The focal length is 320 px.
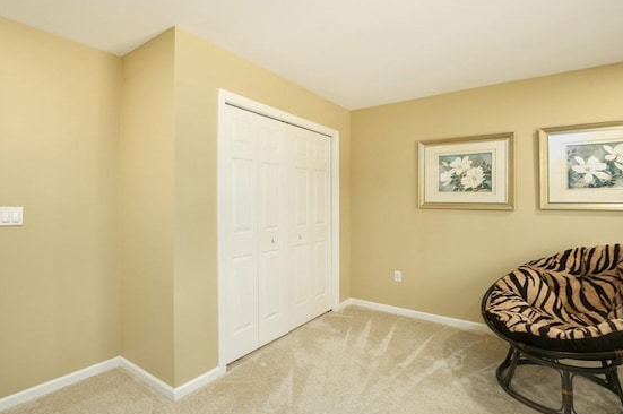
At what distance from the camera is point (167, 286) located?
6.77 feet

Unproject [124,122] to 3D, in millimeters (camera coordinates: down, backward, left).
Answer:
(-638, -2395, 1413)

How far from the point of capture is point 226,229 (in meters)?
2.37

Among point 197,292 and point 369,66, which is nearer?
point 197,292

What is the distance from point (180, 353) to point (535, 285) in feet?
8.48

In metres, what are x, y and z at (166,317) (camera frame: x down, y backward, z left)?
(0.71, -2.07, 0.94)

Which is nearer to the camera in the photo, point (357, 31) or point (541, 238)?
point (357, 31)

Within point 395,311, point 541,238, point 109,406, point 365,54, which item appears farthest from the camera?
point 395,311

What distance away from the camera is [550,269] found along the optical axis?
102 inches

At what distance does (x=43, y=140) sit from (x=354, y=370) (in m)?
2.65

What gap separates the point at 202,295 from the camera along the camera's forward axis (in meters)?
2.21

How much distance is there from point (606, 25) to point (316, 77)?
2001 mm

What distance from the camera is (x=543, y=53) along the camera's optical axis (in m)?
2.42

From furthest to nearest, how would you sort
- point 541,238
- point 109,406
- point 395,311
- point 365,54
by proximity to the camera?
1. point 395,311
2. point 541,238
3. point 365,54
4. point 109,406

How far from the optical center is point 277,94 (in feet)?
9.21

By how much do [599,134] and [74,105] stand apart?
13.2ft

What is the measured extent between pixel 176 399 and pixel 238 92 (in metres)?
2.14

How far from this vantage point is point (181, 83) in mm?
2044

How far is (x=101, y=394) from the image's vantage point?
2.07 m

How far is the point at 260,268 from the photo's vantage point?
2.71m

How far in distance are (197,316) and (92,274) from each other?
86cm

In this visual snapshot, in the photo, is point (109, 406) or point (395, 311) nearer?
point (109, 406)

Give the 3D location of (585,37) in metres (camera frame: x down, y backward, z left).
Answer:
(-1.15, -2.20, -1.86)
